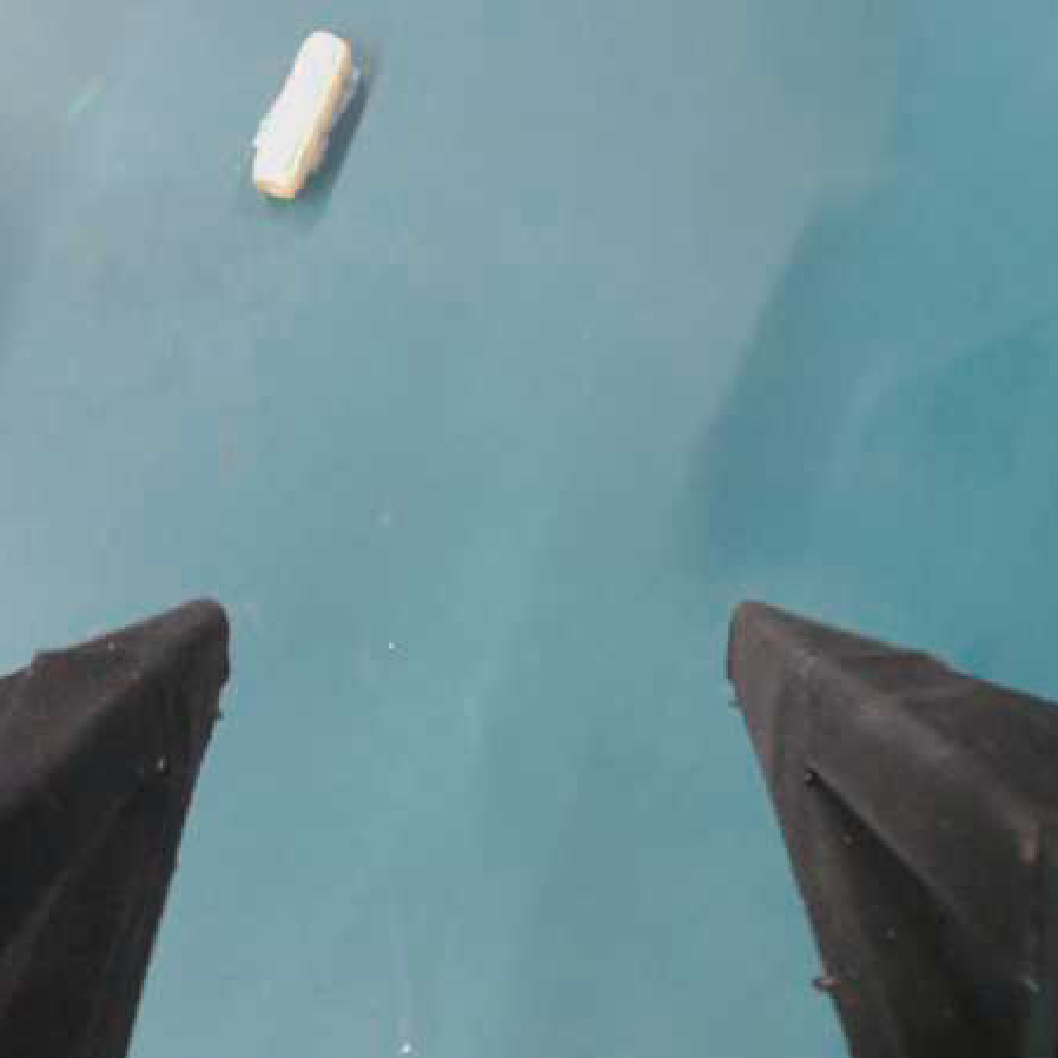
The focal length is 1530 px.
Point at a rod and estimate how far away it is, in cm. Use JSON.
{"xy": [305, 111], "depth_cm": 24.1}
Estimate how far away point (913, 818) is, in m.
0.106
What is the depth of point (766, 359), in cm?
25.4
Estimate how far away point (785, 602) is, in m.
0.250
